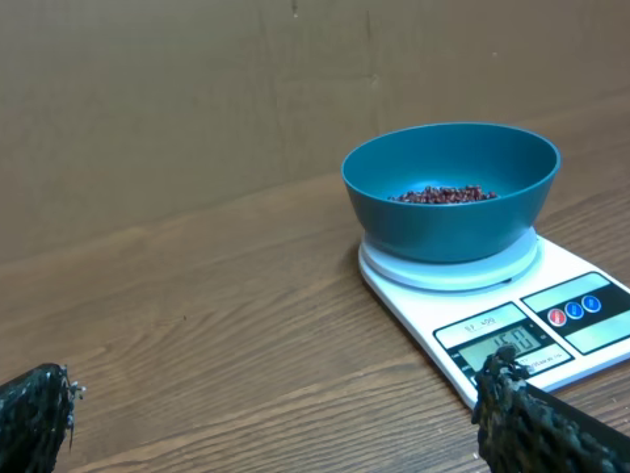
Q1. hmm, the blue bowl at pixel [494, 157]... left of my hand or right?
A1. Right, as far as I can tell.

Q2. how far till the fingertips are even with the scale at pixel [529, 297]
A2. 18.6cm forward.

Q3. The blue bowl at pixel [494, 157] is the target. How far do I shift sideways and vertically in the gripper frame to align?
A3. Go 19.8cm right and 3.3cm down.

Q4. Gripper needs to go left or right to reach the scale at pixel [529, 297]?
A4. Looks like right.

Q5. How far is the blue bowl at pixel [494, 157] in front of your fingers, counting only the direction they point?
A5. 31.3cm or so.

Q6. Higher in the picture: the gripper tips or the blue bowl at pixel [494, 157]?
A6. In the picture, the blue bowl at pixel [494, 157] appears higher than the gripper tips.

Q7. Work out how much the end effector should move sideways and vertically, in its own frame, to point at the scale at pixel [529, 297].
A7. It's 18.2cm right and 10.1cm down.

